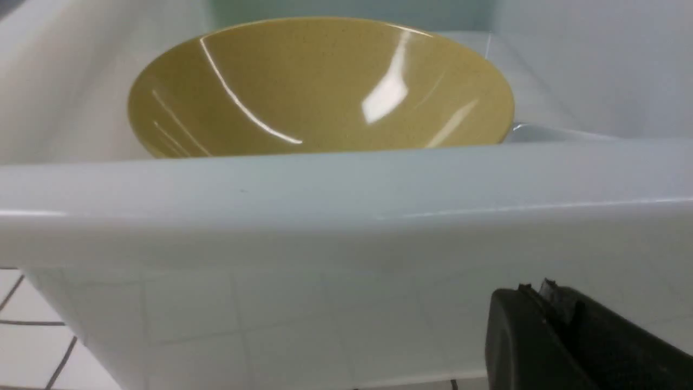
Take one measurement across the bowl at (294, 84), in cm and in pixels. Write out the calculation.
Actual size ≈ 22.0 cm
Edge pixels: (130, 91), (503, 77)
Size in the image = sqrt((503 - 130)^2 + (91 - 77)^2) = 373 px
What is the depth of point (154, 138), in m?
0.26
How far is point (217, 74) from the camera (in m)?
0.35
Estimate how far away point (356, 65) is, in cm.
38.1
